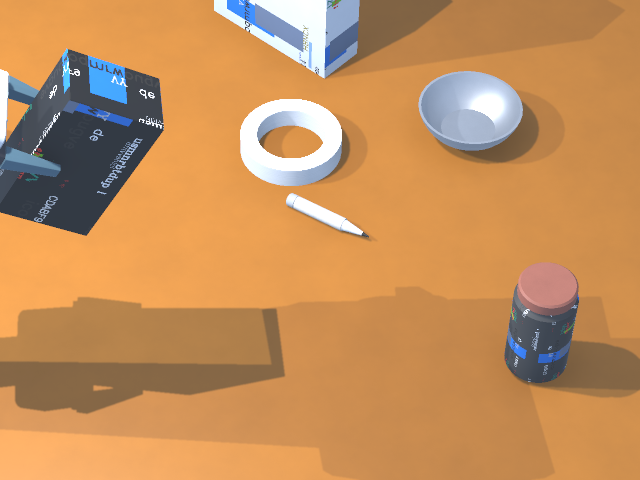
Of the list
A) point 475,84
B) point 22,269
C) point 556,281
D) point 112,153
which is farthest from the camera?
point 475,84

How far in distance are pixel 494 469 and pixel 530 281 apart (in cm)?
18.4

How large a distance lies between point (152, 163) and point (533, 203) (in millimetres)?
423

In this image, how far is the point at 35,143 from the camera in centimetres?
159.0

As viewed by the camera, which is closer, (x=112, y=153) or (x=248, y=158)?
(x=112, y=153)

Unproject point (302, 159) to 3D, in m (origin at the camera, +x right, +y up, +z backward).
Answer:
(-0.019, 0.088, -1.967)

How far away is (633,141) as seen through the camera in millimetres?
2030

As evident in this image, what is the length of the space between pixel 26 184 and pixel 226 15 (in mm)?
596

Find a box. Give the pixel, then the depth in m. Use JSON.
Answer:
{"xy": [83, 137], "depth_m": 1.580}

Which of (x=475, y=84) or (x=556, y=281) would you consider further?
(x=475, y=84)

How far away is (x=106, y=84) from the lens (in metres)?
1.58

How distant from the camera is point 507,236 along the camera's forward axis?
193.0cm

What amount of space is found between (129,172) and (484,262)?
45.5 cm

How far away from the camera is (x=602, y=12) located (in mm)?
2176

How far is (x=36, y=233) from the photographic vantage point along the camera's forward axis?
1920mm

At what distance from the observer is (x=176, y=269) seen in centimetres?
189.0

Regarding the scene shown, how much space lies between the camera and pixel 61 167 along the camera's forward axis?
5.270ft

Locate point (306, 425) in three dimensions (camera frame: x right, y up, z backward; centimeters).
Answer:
(-1.3, -18.2, -176.0)
